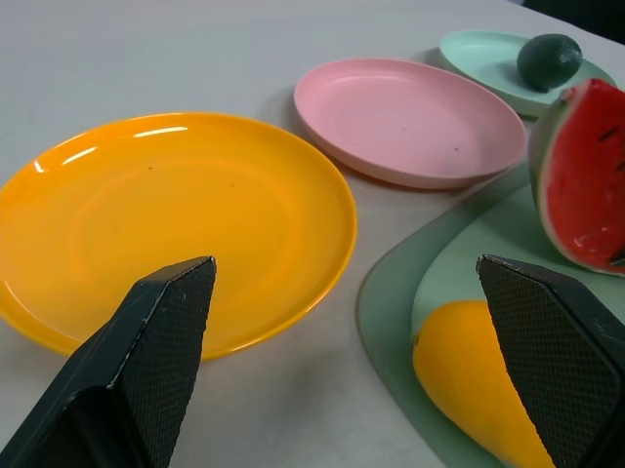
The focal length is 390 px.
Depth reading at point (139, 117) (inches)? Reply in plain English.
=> The camera is 10.7 in from point (139, 117).
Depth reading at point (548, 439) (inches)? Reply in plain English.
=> The camera is 2.9 in from point (548, 439).
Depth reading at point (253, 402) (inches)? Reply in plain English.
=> The camera is 6.6 in from point (253, 402).
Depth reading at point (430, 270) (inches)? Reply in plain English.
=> The camera is 8.9 in from point (430, 270).
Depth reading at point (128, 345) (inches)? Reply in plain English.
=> The camera is 2.4 in from point (128, 345).
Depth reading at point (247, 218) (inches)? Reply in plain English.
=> The camera is 9.7 in from point (247, 218).
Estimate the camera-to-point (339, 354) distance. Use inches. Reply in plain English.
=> It's roughly 7.4 in from the lens.
